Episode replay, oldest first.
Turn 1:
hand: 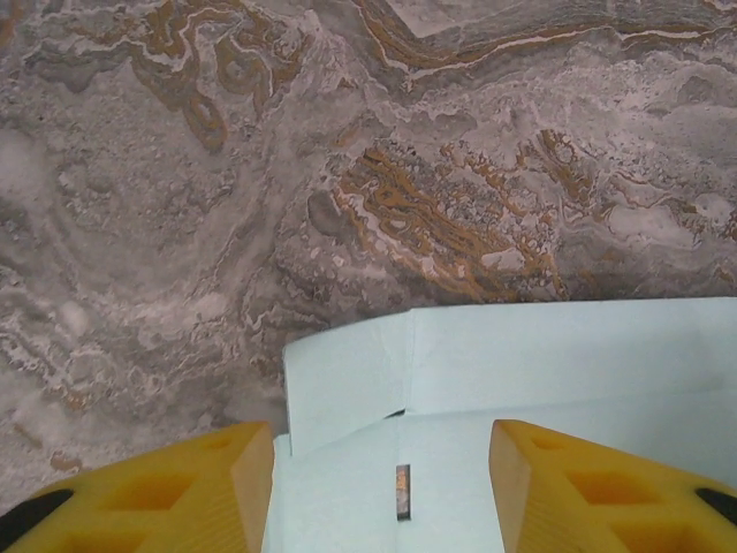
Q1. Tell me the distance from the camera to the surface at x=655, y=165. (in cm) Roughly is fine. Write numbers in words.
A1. seventeen centimetres

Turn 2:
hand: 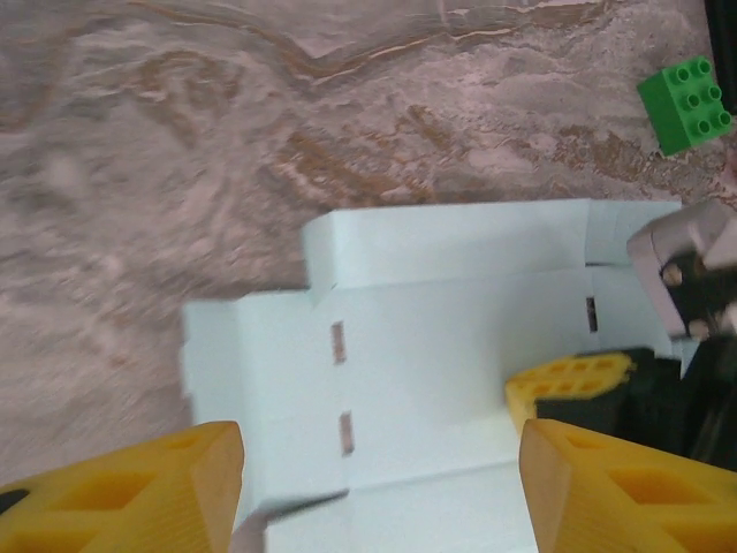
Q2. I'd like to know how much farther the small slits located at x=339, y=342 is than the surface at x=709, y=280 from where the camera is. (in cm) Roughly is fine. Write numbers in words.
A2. nine centimetres

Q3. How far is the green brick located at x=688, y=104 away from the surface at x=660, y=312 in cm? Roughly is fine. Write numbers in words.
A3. seventeen centimetres

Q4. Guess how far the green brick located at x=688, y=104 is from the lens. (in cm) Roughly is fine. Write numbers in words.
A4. twenty-five centimetres

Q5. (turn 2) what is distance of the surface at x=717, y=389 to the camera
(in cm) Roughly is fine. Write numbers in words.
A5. seventeen centimetres

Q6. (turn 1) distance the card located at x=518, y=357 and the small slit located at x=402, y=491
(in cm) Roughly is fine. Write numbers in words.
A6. six centimetres

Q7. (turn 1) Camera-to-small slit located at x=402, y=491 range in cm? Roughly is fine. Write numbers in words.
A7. sixteen centimetres

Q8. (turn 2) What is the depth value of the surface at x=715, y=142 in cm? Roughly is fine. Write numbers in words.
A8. twenty-eight centimetres

